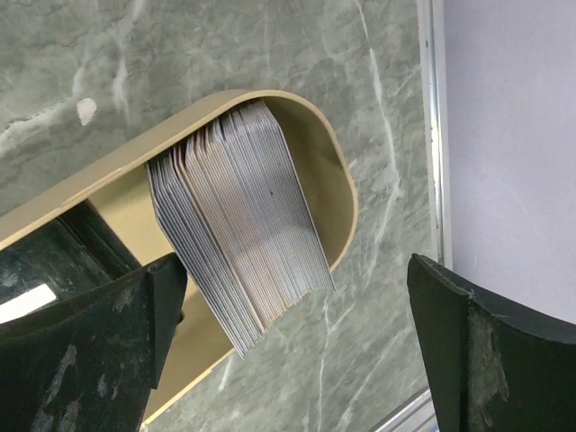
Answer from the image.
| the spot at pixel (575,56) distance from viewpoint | 0.221 m |
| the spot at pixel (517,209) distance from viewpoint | 0.300 m |
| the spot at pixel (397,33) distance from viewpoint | 0.232 m |
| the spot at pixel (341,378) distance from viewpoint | 0.304 m |
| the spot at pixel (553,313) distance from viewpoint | 0.307 m |
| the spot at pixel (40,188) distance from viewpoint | 0.170 m |
